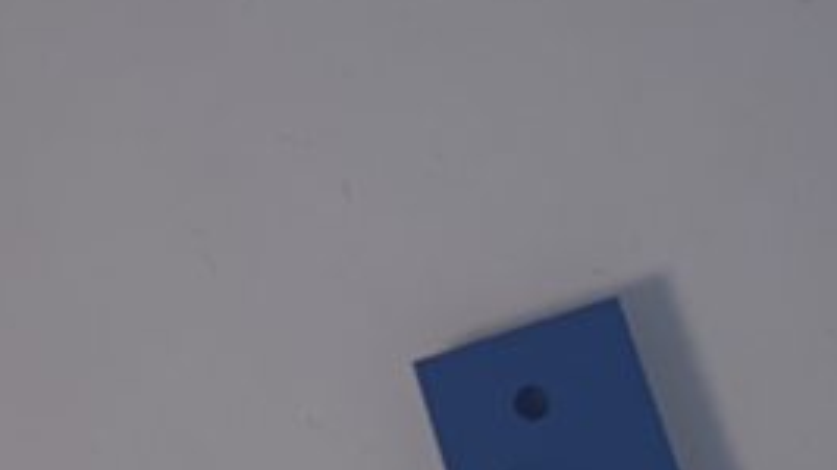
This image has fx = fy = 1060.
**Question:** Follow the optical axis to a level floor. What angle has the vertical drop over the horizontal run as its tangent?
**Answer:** 75°.

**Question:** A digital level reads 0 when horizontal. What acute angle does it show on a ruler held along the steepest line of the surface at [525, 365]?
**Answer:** 0°.

